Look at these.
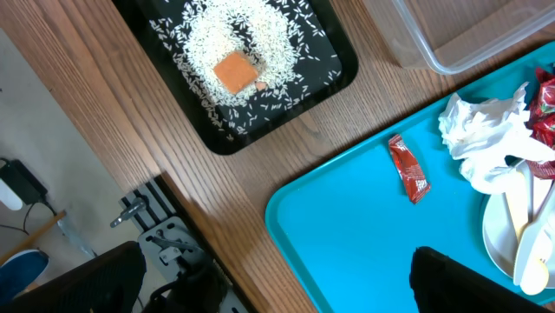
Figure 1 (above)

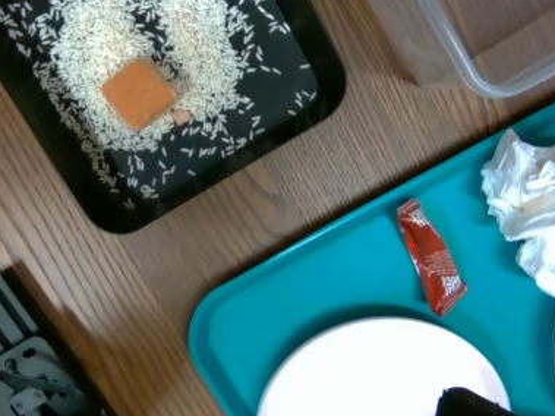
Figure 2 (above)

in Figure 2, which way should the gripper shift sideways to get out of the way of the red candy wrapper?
Left.
